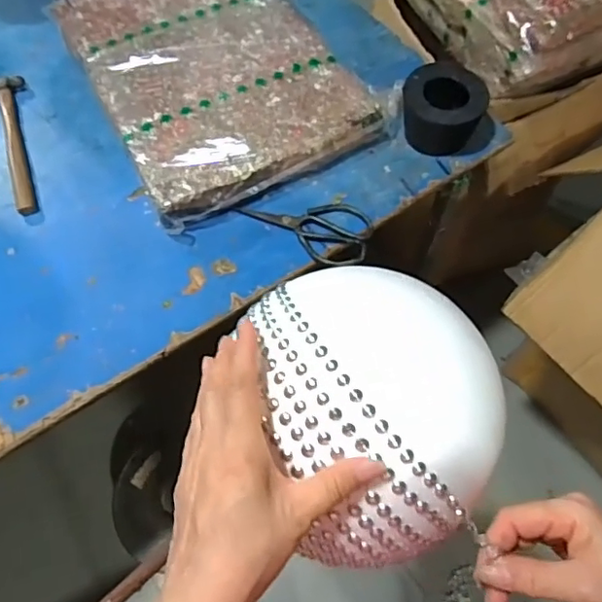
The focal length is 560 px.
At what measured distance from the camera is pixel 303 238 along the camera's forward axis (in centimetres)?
76.7

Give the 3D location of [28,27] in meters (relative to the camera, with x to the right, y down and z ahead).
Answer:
(-0.498, -0.498, 1.018)

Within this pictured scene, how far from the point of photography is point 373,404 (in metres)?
0.30

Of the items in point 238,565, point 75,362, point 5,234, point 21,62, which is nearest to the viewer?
point 238,565

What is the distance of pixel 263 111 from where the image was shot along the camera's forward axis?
2.664 feet

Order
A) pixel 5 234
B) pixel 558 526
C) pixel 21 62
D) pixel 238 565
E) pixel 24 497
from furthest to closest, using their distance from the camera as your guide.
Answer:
pixel 24 497
pixel 21 62
pixel 5 234
pixel 558 526
pixel 238 565

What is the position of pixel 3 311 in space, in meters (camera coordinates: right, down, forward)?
(-0.393, 0.014, 0.737)

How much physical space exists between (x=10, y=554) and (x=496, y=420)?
1.25 meters

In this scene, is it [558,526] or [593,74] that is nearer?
[558,526]

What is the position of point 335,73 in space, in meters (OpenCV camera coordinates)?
(0.050, -0.348, 0.856)

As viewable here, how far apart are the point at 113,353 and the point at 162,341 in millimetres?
64

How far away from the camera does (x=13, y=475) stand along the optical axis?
123.7 cm

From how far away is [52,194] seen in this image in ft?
2.68

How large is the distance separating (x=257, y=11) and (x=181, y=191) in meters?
0.40

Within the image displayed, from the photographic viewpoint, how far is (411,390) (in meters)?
0.31

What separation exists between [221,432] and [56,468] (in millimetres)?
1157

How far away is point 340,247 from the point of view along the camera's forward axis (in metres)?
0.76

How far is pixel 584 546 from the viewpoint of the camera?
0.31 m

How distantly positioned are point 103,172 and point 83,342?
0.28 m

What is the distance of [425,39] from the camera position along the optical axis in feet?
3.62

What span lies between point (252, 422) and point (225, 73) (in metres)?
0.71

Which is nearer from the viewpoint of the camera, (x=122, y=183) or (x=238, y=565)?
(x=238, y=565)

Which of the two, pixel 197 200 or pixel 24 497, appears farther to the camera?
pixel 24 497
